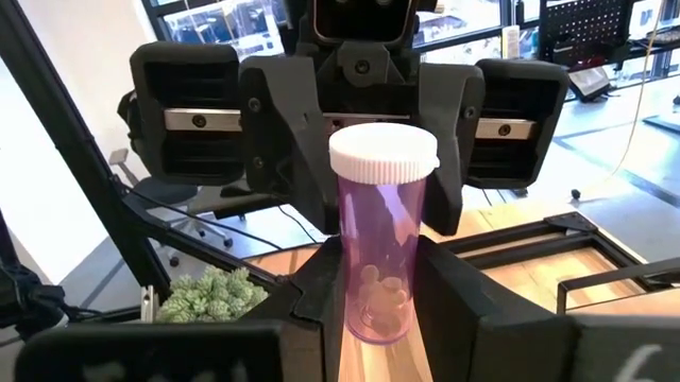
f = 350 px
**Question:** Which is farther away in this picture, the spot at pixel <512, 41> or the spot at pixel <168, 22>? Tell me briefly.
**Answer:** The spot at pixel <168, 22>, I'd say.

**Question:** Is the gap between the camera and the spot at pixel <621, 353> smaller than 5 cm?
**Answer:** yes

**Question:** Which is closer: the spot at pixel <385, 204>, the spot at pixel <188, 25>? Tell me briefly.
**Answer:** It's the spot at pixel <385, 204>.

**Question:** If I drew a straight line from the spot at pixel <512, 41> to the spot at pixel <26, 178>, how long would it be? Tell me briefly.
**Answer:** I get 357 cm.

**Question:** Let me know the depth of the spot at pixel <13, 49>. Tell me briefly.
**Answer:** Close to 40 cm.

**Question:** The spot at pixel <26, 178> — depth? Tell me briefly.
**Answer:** It's about 241 cm away.

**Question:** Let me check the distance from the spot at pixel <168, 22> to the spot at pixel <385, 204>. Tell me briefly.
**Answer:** My estimate is 392 cm.

